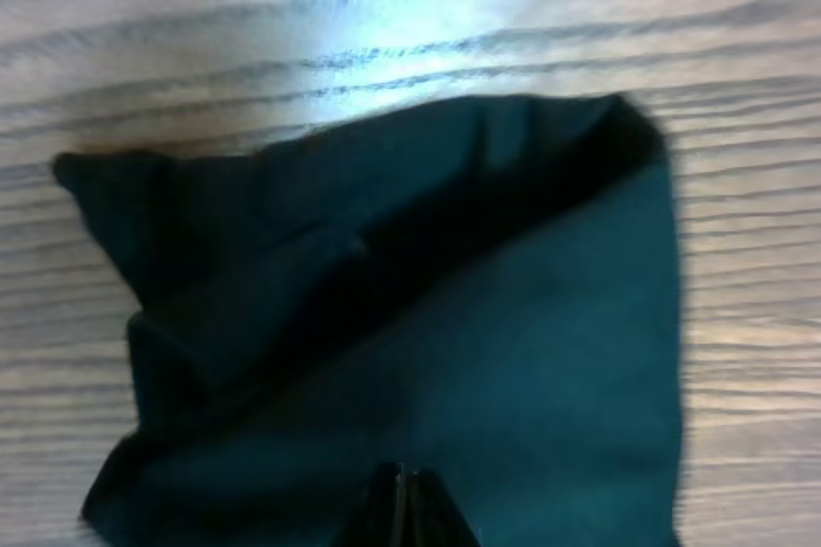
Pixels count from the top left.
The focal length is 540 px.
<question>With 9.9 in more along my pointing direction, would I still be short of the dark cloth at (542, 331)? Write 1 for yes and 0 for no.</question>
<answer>0</answer>
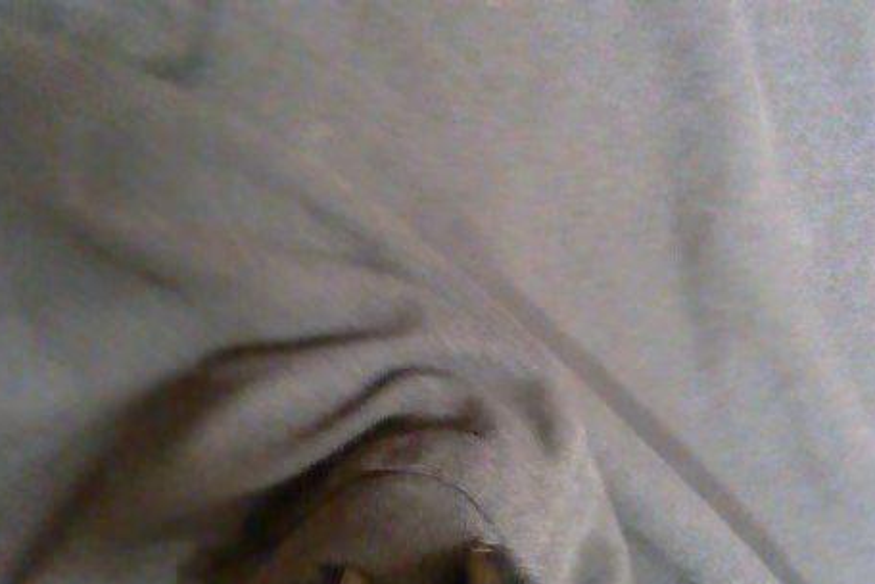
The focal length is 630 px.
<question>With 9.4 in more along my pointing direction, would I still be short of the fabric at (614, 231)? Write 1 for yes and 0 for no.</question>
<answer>0</answer>
